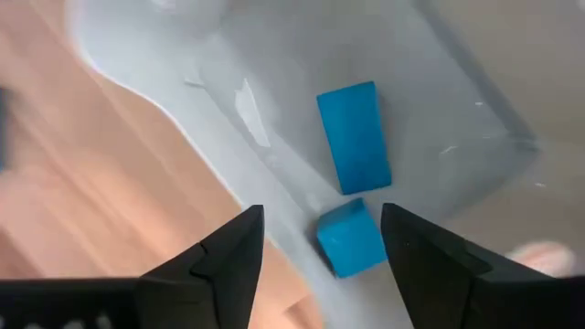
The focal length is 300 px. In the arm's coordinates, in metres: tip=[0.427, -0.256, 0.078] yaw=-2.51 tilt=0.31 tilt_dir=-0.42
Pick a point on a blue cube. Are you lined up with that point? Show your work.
Blue cube: at (350, 241)
Going straight down, the gripper lands at: (334, 183)
Offset right in the image ≈ 0.010 m
Offset up in the image ≈ -0.025 m
Image right, in the arm's axes = (cos(yaw), sin(yaw)) = (cos(-2.51), sin(-2.51)) = (-0.807, -0.590)
Image up, in the arm's axes = (-sin(yaw), cos(yaw)) = (0.590, -0.807)
Move = offset right · image right + offset up · image up = 0.010 · (-0.807, -0.590) + (-0.025) · (0.590, -0.807) = (-0.023, 0.014) m
New position = tip + move = (0.427, -0.256) + (-0.023, 0.014) = (0.404, -0.242) m
Distance to move = √((-0.023)² + 0.014²) = 0.027 m
Lined up (within 0.02 m)? 0.027 ≥ 0.02, so no
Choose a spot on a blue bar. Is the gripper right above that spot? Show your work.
Blue bar: at (355, 137)
Going straight down, the gripper lands at: (334, 183)
Offset right in the image ≈ 0.011 m
Offset up in the image ≈ 0.029 m
Image right, in the arm's axes = (cos(yaw), sin(yaw)) = (cos(-2.51), sin(-2.51)) = (-0.807, -0.590)
Image up, in the arm's axes = (-sin(yaw), cos(yaw)) = (0.590, -0.807)
Move = offset right · image right + offset up · image up = 0.011 · (-0.807, -0.590) + 0.029 · (0.590, -0.807) = (0.008, -0.030) m
New position = tip + move = (0.427, -0.256) + (0.008, -0.030) = (0.435, -0.286) m
Distance to move = √(0.008² + (-0.030)²) = 0.031 m
Lined up (within 0.02 m)? 0.031 ≥ 0.02, so no
